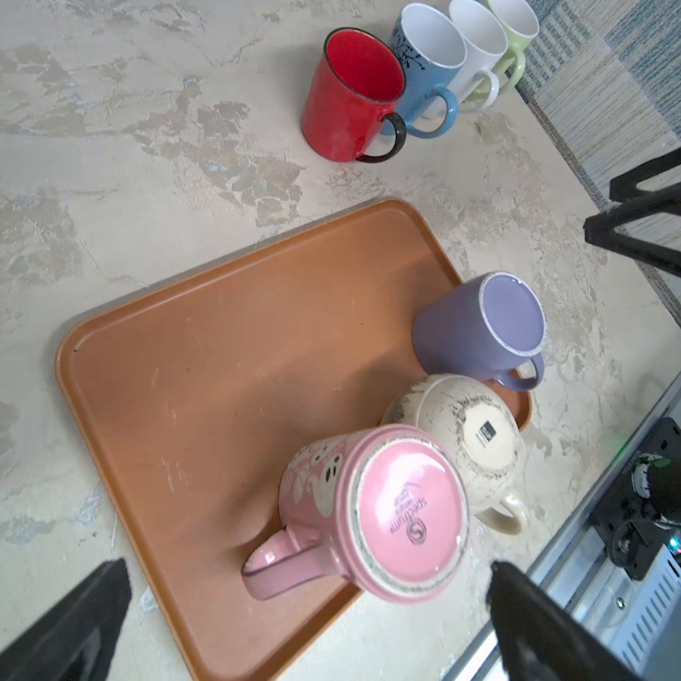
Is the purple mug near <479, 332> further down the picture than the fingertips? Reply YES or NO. NO.
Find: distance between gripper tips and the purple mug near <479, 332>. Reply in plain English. The gap between the jaw tips and the purple mug near <479, 332> is about 0.267 m.
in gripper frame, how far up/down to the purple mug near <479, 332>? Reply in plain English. For the arm to point straight at the purple mug near <479, 332>, its up/down shift in the gripper frame is 0.055 m down.
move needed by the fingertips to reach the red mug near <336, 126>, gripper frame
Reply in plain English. Using the gripper's own axes, the move from the fingertips to the red mug near <336, 126> is 0.034 m to the right, 0.086 m up and 0.373 m forward.
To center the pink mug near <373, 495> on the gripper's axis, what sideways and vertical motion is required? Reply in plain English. The alignment correction needed for the pink mug near <373, 495> in the end effector's frame is 0.037 m to the right and 0.079 m down.
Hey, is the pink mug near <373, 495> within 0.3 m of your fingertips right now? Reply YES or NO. YES
